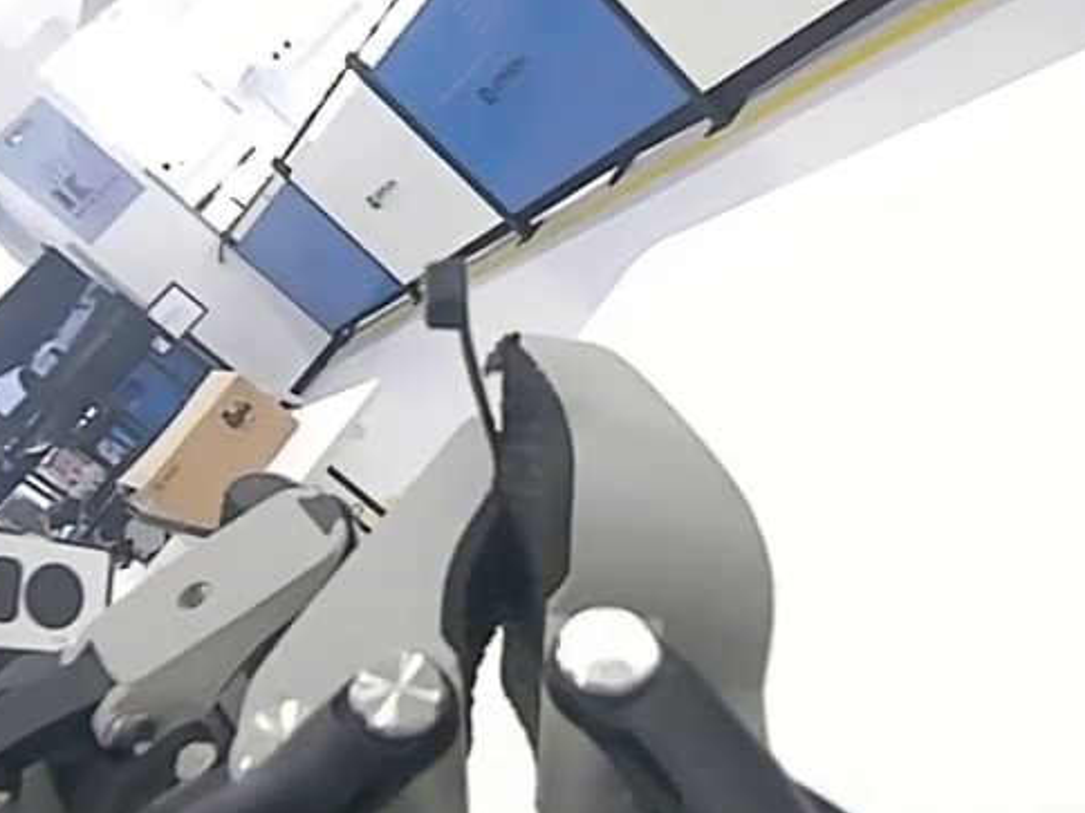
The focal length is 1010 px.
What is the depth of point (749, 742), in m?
0.077
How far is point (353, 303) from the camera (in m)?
4.510
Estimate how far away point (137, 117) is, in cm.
517.5
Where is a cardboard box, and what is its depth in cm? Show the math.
Pixel: (232, 428)
Opposite edges: (156, 517), (263, 393)
Span in pixels = √((263 - 156)² + (517 - 393)²) = 164 px
Actual span ≈ 26.7 cm
Depth = focal length × actual span / span in pixels = 1010 × 26.7 / 164 = 164.4 cm
